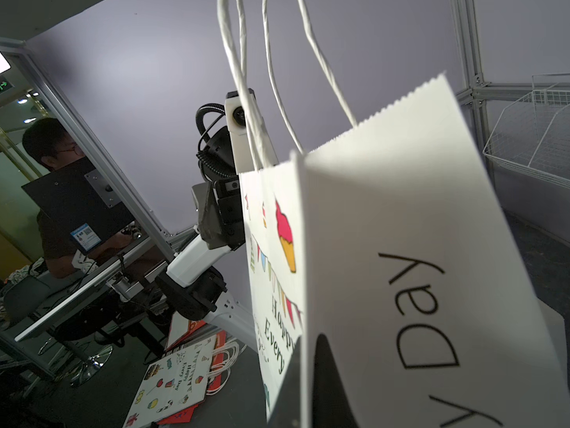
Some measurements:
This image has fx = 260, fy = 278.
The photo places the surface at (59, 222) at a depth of 80.2 cm.
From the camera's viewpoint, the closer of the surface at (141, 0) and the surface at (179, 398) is the surface at (141, 0).
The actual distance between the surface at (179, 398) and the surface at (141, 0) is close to 99.0 cm.
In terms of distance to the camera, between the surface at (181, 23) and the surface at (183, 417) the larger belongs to the surface at (183, 417).
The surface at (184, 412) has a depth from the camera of 80.1 cm.
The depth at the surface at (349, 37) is 65.1 cm.
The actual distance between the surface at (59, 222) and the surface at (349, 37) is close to 92.8 cm.
